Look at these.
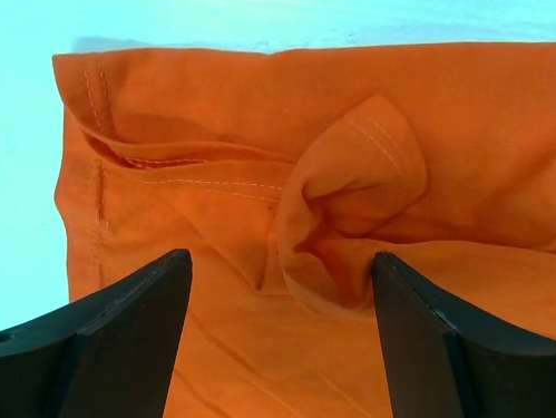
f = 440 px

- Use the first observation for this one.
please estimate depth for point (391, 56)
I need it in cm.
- 17.1 centimeters
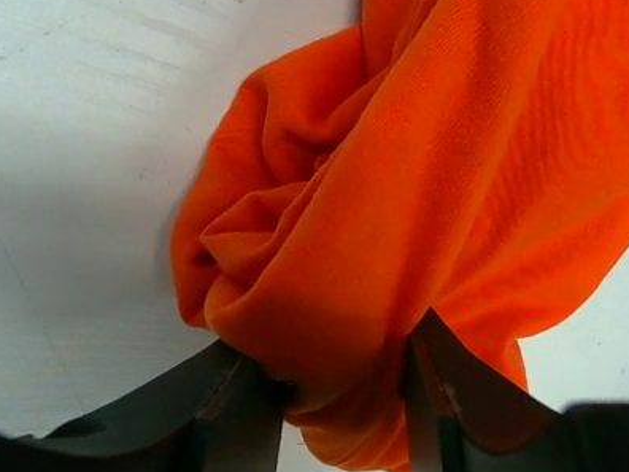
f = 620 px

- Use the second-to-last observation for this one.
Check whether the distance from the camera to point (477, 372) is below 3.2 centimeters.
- No
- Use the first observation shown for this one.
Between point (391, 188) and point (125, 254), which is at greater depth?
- Point (125, 254)
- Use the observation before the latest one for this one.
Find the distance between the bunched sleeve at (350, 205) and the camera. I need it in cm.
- 18.4 centimeters
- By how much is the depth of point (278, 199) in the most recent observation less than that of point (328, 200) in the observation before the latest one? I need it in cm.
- 5.2 centimeters
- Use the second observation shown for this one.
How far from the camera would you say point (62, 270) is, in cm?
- 13.6 centimeters
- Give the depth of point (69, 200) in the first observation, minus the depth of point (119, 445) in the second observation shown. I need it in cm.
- 13.7 centimeters
